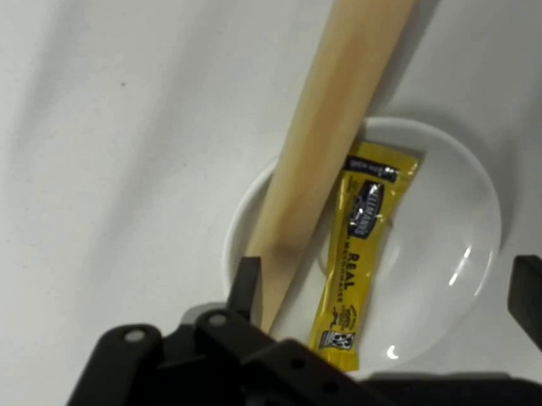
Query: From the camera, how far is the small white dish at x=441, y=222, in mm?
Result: roughly 207 millimetres
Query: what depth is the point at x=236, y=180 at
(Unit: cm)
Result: roughly 19.2 centimetres
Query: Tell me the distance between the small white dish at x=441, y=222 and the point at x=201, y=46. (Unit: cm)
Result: roughly 12.7 centimetres
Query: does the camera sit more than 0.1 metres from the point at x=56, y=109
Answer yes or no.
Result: yes
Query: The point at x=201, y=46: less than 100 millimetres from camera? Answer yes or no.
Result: no
